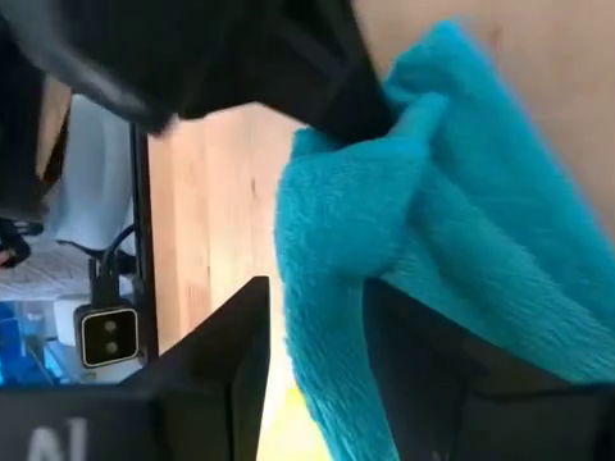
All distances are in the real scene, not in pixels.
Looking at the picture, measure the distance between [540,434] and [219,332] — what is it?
49 millimetres

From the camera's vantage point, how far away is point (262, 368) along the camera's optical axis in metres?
0.088

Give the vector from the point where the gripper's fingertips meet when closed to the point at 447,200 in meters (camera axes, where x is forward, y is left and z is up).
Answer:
(0.008, -0.034, 0.027)

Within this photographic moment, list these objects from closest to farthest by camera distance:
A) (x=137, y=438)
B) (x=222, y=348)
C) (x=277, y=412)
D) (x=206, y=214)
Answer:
1. (x=137, y=438)
2. (x=222, y=348)
3. (x=277, y=412)
4. (x=206, y=214)

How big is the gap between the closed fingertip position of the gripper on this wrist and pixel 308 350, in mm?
14

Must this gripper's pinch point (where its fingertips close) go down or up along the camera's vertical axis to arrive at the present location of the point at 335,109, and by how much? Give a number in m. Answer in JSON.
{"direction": "up", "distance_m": 0.055}

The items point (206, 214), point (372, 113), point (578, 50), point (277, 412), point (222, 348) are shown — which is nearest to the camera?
point (222, 348)

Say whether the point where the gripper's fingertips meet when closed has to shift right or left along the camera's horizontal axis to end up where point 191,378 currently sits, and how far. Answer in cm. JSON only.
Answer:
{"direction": "left", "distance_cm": 2.1}

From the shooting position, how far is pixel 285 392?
213mm

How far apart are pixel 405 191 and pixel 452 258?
0.072 feet

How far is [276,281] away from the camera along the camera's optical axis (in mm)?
213

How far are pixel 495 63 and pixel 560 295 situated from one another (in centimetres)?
6.8

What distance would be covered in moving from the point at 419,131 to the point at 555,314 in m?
0.058

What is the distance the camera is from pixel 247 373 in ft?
0.239

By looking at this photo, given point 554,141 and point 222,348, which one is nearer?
point 222,348

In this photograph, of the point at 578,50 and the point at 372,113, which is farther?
the point at 372,113

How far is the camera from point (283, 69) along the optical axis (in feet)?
0.365

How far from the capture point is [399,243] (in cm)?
11.4

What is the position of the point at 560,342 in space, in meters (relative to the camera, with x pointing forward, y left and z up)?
(0.100, -0.059, -0.026)

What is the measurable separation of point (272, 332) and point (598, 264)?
0.499 feet

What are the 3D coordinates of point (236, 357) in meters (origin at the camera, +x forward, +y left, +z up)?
(0.065, 0.011, -0.020)

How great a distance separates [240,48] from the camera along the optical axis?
0.101 meters

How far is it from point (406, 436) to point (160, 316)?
0.283 metres

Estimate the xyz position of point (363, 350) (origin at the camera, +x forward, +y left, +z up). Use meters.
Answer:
(0.111, -0.015, -0.032)

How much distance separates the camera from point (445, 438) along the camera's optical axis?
69 millimetres

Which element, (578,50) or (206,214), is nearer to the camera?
(578,50)

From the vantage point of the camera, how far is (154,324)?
0.344m
